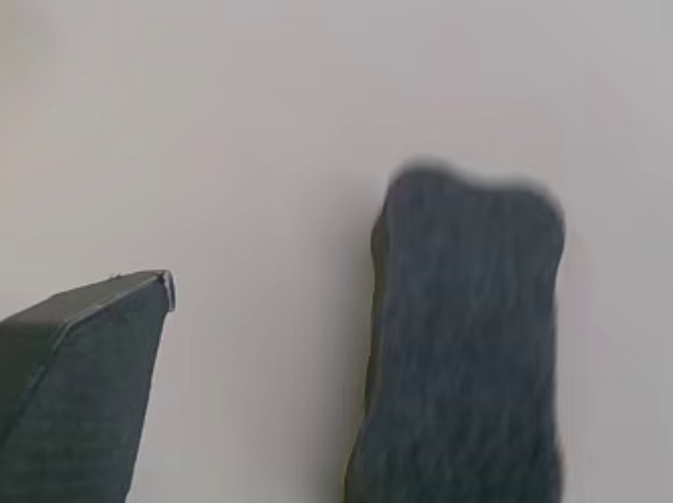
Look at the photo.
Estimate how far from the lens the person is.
not in frame
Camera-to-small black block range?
14.4 centimeters
